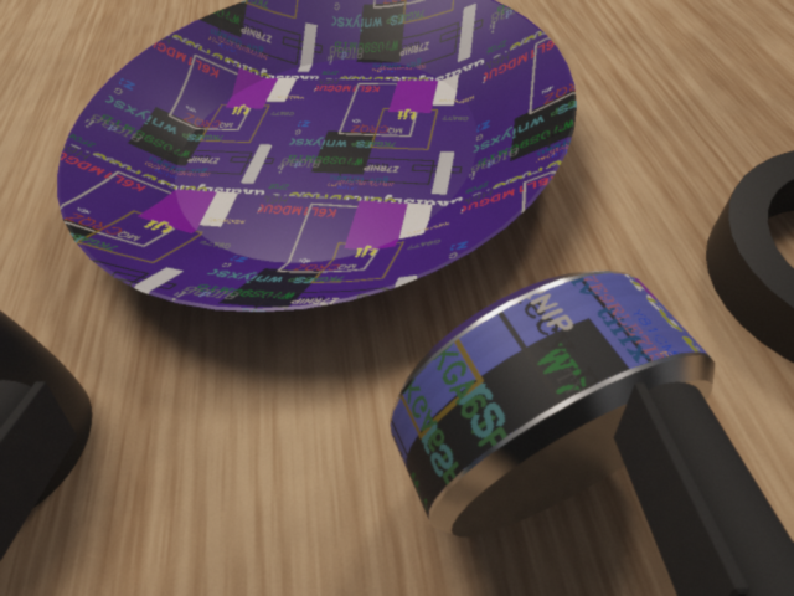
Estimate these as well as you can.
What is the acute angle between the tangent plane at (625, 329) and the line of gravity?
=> Approximately 75 deg.
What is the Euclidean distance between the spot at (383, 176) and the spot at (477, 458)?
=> Approximately 18.4 cm.
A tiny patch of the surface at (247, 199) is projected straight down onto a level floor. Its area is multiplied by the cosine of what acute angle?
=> Approximately 0 deg.
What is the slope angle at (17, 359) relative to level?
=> Approximately 89 deg.
